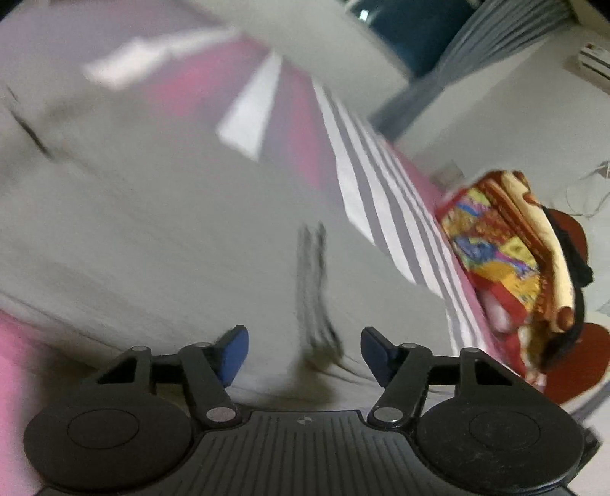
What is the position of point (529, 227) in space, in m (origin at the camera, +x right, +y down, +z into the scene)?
(0.744, -0.124, 0.748)

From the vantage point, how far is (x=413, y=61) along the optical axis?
61.89 inches

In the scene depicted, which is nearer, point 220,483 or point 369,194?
point 220,483

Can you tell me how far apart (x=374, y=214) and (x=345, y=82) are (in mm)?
1685

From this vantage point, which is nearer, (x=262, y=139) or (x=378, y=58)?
(x=262, y=139)

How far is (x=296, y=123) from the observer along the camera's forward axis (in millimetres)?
457

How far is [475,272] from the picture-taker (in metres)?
0.816

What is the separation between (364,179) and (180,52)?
0.416 metres

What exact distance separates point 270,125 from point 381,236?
23.0cm

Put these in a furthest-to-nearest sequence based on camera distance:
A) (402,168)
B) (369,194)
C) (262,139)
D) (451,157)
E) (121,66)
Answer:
(451,157) → (402,168) → (369,194) → (262,139) → (121,66)

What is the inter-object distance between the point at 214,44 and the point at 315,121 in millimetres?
291

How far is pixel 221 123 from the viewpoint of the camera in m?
0.279

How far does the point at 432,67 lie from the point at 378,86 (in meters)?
0.479

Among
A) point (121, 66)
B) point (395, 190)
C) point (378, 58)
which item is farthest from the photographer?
point (378, 58)

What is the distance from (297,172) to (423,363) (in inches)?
11.34

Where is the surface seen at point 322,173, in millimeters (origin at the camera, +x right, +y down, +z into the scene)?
(20, -128, 391)

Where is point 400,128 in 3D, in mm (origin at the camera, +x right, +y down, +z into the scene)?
(684, -1017, 1890)

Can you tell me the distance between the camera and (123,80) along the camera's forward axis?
19.7cm

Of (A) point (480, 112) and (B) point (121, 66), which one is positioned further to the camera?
(A) point (480, 112)

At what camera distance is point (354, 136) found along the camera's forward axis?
0.750 meters

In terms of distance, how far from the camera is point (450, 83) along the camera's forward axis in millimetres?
1621

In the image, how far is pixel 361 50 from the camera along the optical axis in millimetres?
1490

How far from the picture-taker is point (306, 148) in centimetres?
40.7
